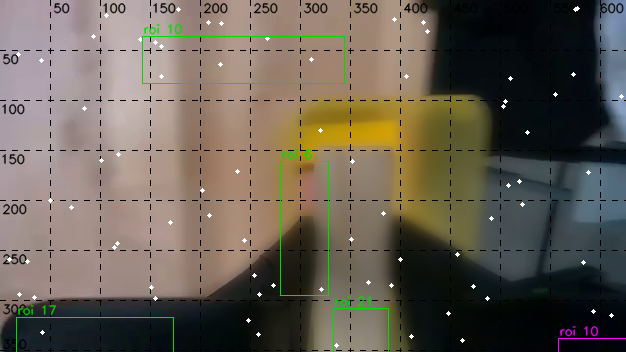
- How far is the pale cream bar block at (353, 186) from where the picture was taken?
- 8.9 centimetres
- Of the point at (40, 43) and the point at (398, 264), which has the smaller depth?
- the point at (398, 264)
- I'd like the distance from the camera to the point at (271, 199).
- 22.0 centimetres
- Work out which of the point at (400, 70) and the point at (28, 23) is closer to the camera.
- the point at (28, 23)
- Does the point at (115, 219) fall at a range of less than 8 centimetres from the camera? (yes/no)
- no
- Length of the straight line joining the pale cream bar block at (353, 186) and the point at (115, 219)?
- 16.3 centimetres
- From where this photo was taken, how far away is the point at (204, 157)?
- 19.8 centimetres
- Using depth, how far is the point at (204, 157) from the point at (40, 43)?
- 9.7 centimetres
